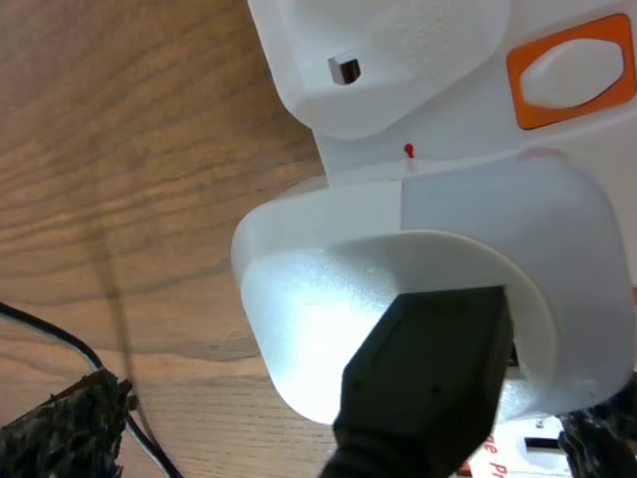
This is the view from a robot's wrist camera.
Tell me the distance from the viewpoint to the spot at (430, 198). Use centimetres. It's roughly 6.6cm from the lens.
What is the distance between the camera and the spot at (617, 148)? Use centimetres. The camera is 8.0cm from the spot at (617, 148).
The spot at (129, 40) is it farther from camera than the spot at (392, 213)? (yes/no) yes
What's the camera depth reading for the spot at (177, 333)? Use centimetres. Around 18.5cm.
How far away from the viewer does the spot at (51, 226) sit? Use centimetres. It's about 19.0cm away.
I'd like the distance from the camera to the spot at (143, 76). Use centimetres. Estimated at 14.2cm.
